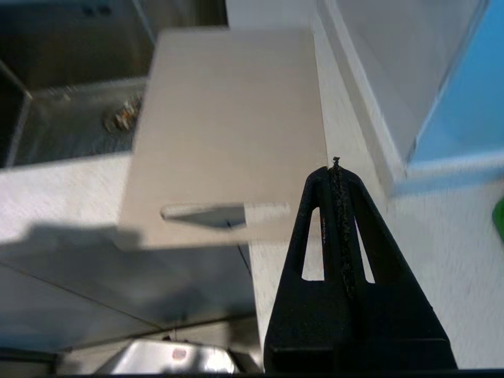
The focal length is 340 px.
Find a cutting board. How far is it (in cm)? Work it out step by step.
Position in the image: (230, 138)
Edges: (134, 139), (324, 138)
Apparent span = √((324 - 134)² + (139 - 138)²) = 190 px
Real span ≈ 25.7 cm
Depth = focal length · real span / apparent span = 340 · 25.7 / 190 = 46.0 cm
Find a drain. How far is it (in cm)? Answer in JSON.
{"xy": [121, 117], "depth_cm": 73.2}
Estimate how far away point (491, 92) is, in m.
0.287
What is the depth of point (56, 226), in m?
0.395
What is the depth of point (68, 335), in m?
0.852
